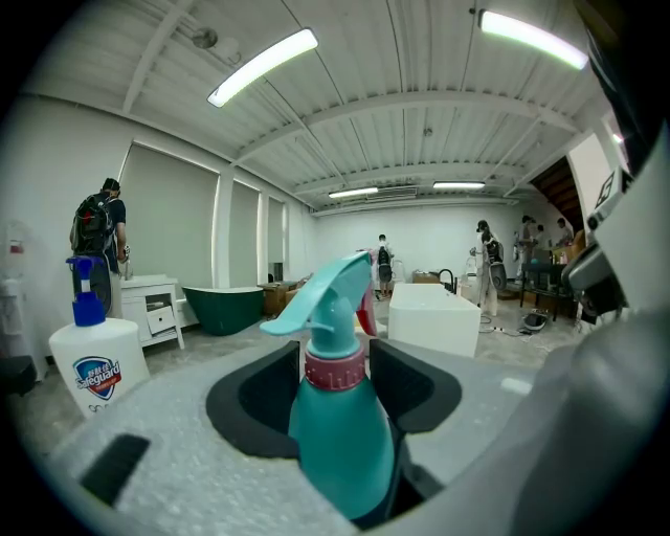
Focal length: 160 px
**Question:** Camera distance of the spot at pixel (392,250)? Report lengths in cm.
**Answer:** around 423.4 centimetres

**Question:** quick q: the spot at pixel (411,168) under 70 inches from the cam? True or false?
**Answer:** false

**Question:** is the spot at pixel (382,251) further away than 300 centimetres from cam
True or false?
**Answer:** true

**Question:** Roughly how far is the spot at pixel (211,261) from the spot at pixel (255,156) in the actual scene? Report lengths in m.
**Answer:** around 2.052 metres

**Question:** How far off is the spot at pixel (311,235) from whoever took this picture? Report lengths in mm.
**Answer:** around 4915 millimetres

